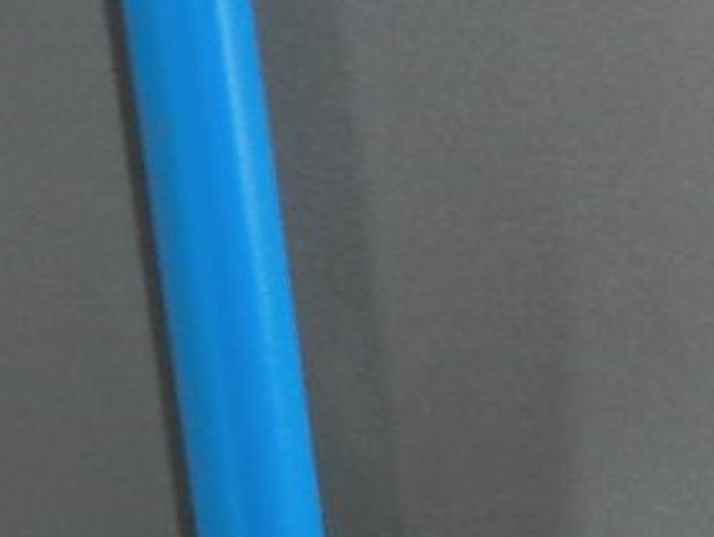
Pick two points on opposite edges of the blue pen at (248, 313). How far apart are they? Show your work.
True size ≈ 1.5 cm
Opposite edges: (167, 324), (293, 307)
Size in the image = √((293 - 167)² + (324 - 307)²) = 127 px
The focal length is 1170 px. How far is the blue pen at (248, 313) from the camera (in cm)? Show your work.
Distance = focal length × true size / size in the image = 1170 × 1.5 / 127 = 13.8 cm
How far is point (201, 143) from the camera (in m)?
0.135
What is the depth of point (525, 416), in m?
0.151
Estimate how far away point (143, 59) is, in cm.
13.7
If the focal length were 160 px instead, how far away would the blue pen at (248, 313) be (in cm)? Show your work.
Distance = focal length × true size / size in the image = 160 × 1.5 / 127 = 1.9 cm
